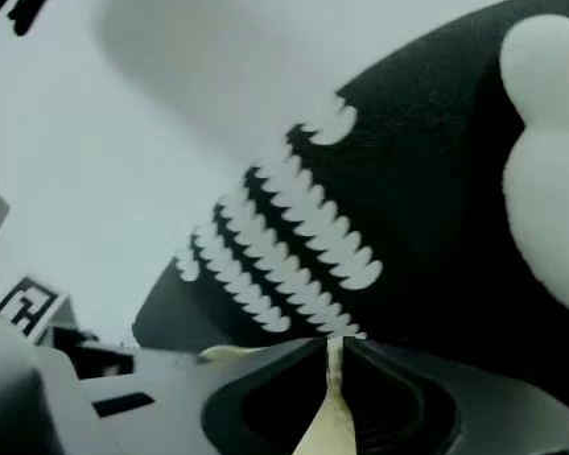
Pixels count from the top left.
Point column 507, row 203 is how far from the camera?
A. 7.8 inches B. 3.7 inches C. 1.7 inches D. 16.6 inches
B. 3.7 inches

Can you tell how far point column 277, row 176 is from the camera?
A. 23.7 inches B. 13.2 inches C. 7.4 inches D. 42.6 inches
C. 7.4 inches

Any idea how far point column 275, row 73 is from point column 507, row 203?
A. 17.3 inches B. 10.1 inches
B. 10.1 inches

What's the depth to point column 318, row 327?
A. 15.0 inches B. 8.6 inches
B. 8.6 inches

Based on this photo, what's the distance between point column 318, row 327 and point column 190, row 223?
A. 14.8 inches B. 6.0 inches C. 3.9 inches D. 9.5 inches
D. 9.5 inches

